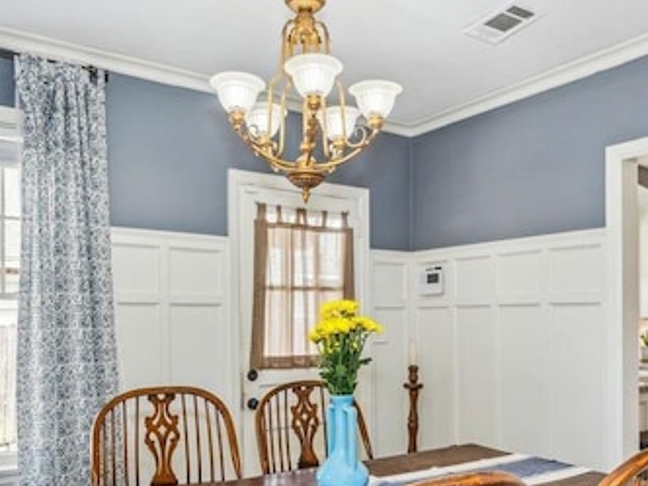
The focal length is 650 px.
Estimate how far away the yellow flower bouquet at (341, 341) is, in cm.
196.0
